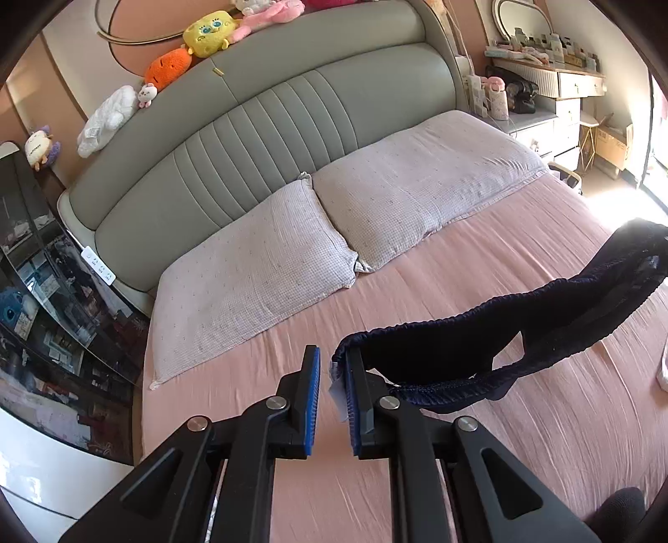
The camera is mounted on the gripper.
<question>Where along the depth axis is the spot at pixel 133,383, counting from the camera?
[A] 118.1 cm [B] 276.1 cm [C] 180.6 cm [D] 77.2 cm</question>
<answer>A</answer>
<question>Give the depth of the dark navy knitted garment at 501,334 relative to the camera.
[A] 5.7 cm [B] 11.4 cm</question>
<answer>B</answer>
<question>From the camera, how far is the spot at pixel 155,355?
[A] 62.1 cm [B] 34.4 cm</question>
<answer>A</answer>
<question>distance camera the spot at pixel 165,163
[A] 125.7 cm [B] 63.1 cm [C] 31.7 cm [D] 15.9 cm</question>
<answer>B</answer>
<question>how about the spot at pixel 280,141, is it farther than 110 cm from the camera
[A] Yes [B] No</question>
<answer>B</answer>
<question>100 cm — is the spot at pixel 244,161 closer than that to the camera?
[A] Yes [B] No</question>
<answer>A</answer>
